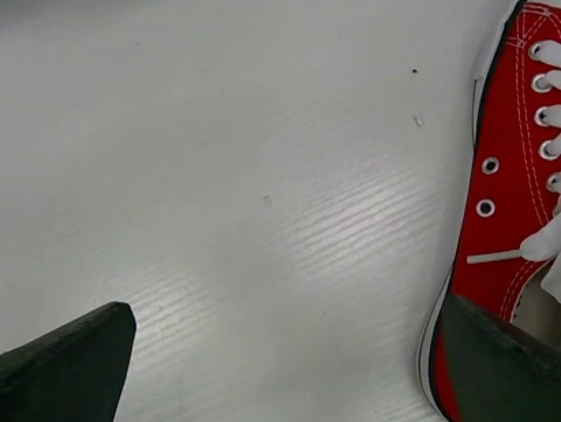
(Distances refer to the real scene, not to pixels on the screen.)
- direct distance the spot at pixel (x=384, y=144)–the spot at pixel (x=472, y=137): 0.046 metres.
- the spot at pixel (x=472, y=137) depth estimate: 0.281 metres.
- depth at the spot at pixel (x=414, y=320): 0.272 metres.
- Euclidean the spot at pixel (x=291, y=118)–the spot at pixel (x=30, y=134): 0.143 metres.
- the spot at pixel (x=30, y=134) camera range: 0.302 metres.
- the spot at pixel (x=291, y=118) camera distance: 0.296 metres.
